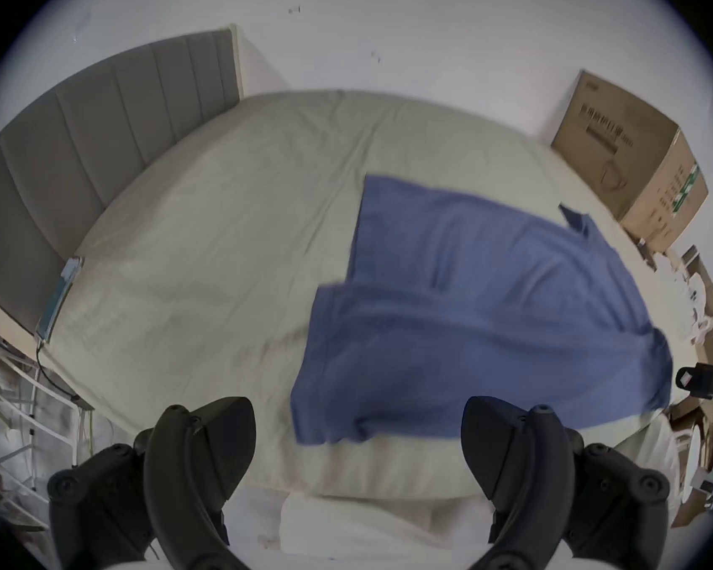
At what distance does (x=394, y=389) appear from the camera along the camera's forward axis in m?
0.179

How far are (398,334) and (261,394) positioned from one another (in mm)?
128

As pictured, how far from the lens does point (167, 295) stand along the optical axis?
21.4 centimetres

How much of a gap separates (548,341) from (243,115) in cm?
92.3

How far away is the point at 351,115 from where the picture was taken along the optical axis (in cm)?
55.3

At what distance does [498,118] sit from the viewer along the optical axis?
0.799 metres

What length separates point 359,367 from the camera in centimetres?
18.8

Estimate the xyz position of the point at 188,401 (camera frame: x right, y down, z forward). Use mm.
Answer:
(-147, 99, 158)

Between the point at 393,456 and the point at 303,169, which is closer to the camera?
the point at 393,456

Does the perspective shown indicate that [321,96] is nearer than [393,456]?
No

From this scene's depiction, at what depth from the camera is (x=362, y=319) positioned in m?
0.214

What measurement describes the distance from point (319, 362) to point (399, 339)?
0.237 feet

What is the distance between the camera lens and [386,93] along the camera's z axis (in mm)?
798

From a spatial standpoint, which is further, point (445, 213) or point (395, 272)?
point (445, 213)

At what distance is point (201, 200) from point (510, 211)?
51.3 centimetres

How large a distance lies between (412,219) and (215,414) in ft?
0.980

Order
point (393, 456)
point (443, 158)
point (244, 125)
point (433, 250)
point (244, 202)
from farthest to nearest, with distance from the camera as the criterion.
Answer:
point (244, 125)
point (443, 158)
point (244, 202)
point (433, 250)
point (393, 456)

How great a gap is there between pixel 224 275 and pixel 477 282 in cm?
28.5

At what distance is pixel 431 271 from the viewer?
10.04 inches

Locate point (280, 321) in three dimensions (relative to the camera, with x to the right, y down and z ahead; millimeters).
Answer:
(-69, 33, 209)

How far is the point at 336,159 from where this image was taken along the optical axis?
386 millimetres

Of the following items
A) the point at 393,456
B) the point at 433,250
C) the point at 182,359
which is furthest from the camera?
the point at 433,250

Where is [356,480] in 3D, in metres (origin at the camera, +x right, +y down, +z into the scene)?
(0.000, 0.148, 0.142)
